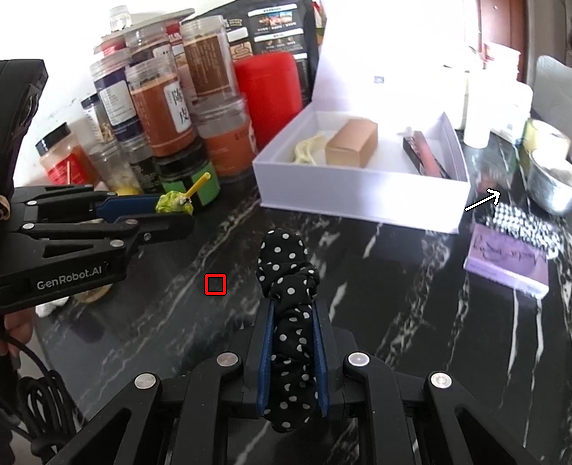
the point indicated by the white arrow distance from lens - 26.5 cm
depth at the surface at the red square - 24.3 cm
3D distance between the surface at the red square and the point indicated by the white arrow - 35.1 cm
